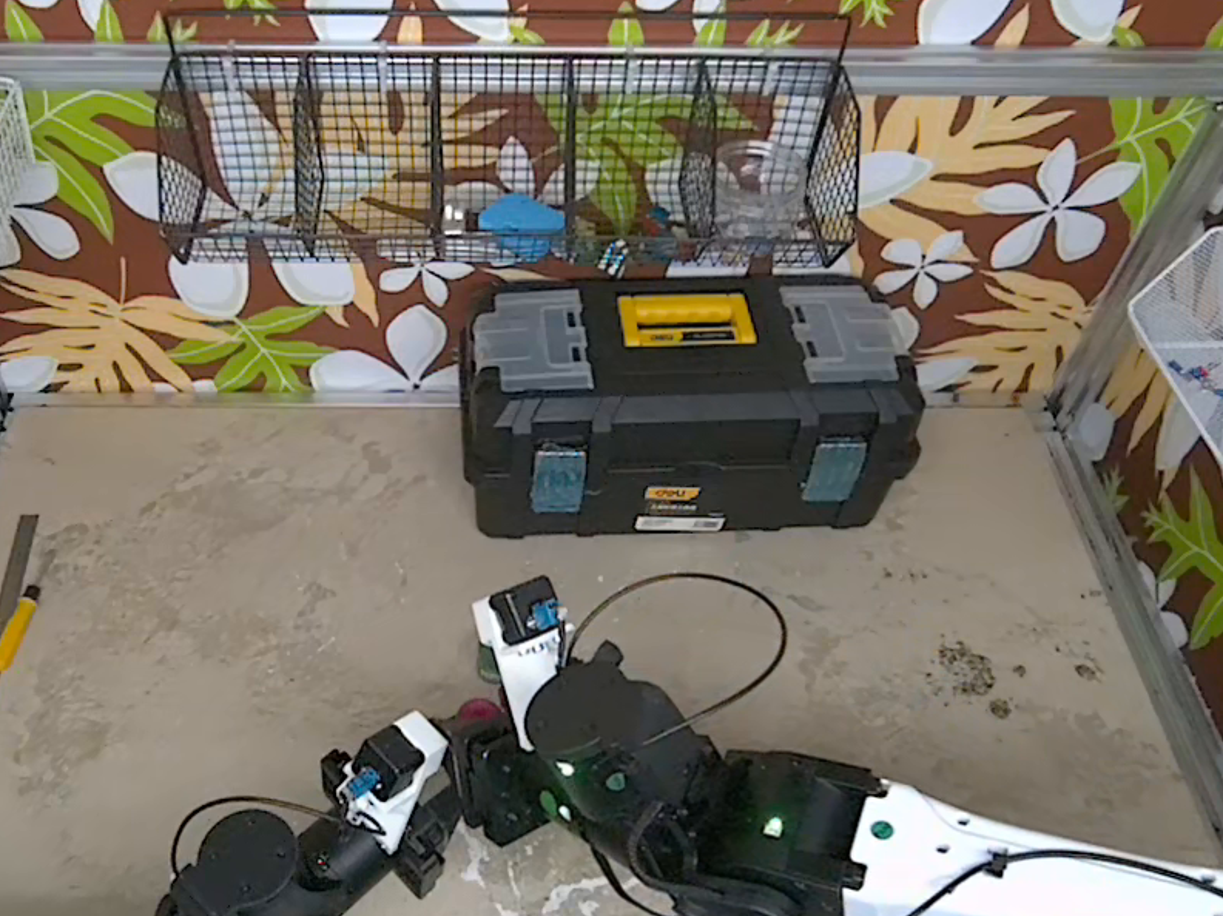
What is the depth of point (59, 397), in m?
1.271
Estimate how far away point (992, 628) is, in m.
1.060
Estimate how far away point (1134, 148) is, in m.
1.038
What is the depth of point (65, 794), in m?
0.948
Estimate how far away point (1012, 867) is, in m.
0.486
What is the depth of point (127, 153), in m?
1.031
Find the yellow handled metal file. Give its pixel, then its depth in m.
(22, 603), 1.056 m
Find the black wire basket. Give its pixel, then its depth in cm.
(444, 139), 98.8 cm
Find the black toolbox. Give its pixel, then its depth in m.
(589, 404), 0.986 m
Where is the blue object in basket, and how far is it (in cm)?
(529, 227), 95.9 cm
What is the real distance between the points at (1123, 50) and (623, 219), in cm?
44.0
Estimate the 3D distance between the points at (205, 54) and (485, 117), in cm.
23.6
